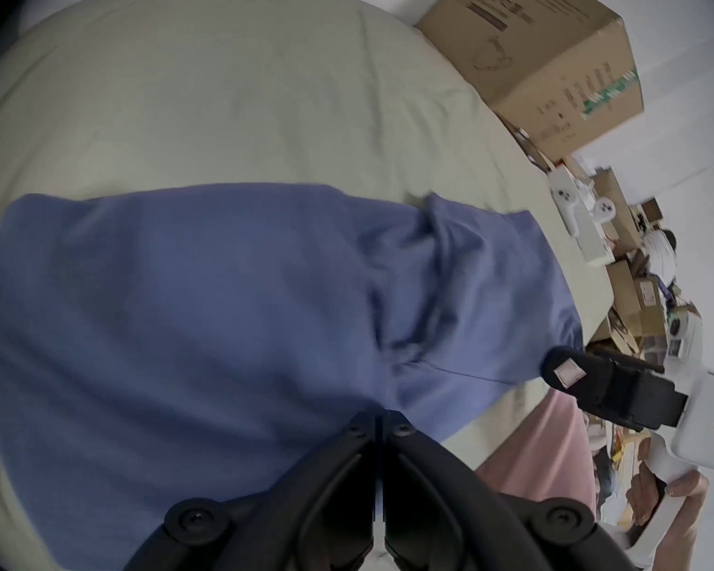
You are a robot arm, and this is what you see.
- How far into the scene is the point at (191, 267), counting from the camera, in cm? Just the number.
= 9.6
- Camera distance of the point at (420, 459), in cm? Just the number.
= 6.6
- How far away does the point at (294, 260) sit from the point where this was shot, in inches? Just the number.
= 4.7
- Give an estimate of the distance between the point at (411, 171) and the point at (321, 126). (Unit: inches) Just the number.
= 3.2
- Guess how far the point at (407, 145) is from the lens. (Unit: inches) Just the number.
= 8.6
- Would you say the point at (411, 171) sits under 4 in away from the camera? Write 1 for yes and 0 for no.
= 0
